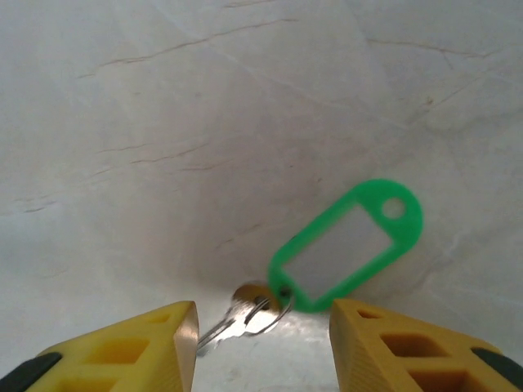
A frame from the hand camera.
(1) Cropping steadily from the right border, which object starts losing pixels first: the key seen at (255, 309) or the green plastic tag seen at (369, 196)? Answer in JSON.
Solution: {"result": "the green plastic tag"}
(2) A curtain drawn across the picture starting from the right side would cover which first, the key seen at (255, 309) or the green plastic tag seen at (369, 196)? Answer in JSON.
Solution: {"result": "the green plastic tag"}
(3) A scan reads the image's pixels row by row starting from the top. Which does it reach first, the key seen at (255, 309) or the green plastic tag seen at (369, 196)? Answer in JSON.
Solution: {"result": "the green plastic tag"}
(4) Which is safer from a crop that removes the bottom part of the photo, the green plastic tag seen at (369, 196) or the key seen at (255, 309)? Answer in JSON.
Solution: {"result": "the green plastic tag"}
